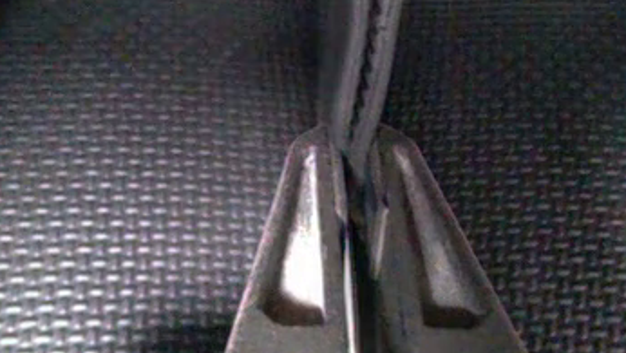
- From the camera, how far is the point at [523, 44], in centimeters? No need to be exact. Don't use digits.
- sixteen centimetres
- is the point at [494, 134] further away than 7 centimetres from cam
- yes
- what is distance of the point at [56, 31] to the camera
Measure in centimeters. No need to be exact. Don't use digits.
- fifteen centimetres
- Determine whether the point at [156, 69] is positioned at a distance of less than 7 centimetres from the camera.
- no
- How far is the point at [511, 113] from where the picture was taken, in centimeters? No need to be exact. Don't use digits.
- fifteen centimetres
- Roughly how far is the point at [485, 87] from the point at [56, 31] in the actual scene, in centimeters? No need to be exact. Don't use digits.
- eleven centimetres
- At what distance from the camera does the point at [491, 118] appear, in centimeters? No need to be exact. Don't use digits.
- fifteen centimetres
- depth from camera for the point at [485, 87]
Measure in centimeters. No need to be exact. Don't use digits.
- sixteen centimetres
